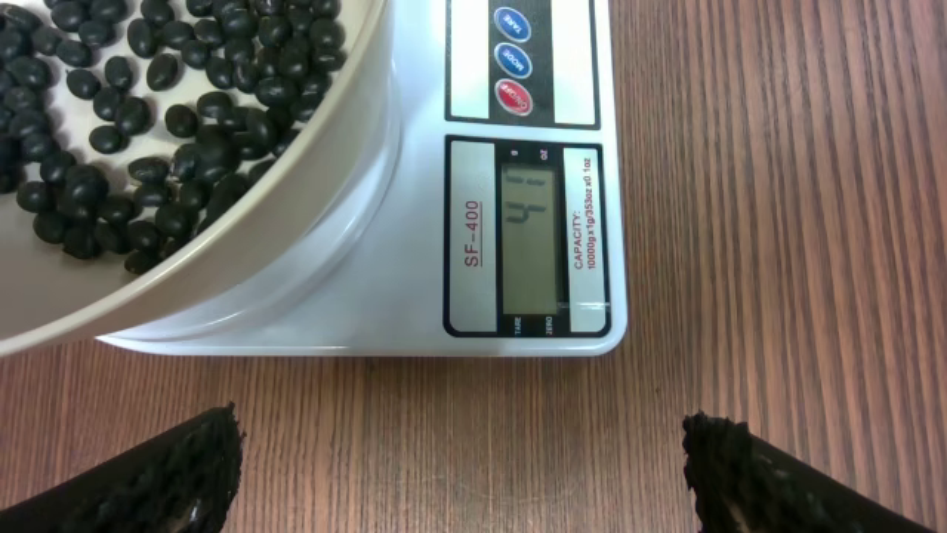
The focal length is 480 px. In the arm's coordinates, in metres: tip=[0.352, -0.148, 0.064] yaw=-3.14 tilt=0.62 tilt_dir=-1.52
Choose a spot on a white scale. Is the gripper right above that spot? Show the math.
White scale: at (459, 261)
Where the gripper would land: (478, 397)
Offset right in the image ≈ -0.006 m
Offset up in the image ≈ 0.045 m
Image right, in the arm's axes = (cos(yaw), sin(yaw)) = (cos(-3.14), sin(-3.14)) = (-1.000, -0.002)
Image up, in the arm's axes = (-sin(yaw), cos(yaw)) = (0.002, -1.000)
Move = offset right × image right + offset up × image up = -0.006 × (-1.000, -0.002) + 0.045 × (0.002, -1.000) = (0.006, -0.045) m
Goal = tip + move = (0.352, -0.148) + (0.006, -0.045) = (0.358, -0.193) m
Length of the move = √(0.006² + (-0.045)²) = 0.045 m
Lined up (within 0.02 m)? 0.045 ≥ 0.02, so no
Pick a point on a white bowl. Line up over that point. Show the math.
White bowl: at (70, 298)
Where the gripper would land: (478, 397)
Offset right in the image ≈ -0.108 m
Offset up in the image ≈ 0.029 m
Image right, in the arm's axes = (cos(yaw), sin(yaw)) = (cos(-3.14), sin(-3.14)) = (-1.000, -0.002)
Image up, in the arm's axes = (-sin(yaw), cos(yaw)) = (0.002, -1.000)
Move = offset right × image right + offset up × image up = -0.108 × (-1.000, -0.002) + 0.029 × (0.002, -1.000) = (0.108, -0.029) m
Goal = tip + move = (0.352, -0.148) + (0.108, -0.029) = (0.460, -0.177) m
Length of the move = √(0.108² + (-0.029)²) = 0.112 m
Lined up before the move (within 0.02 m)? 0.112 ≥ 0.02, so no
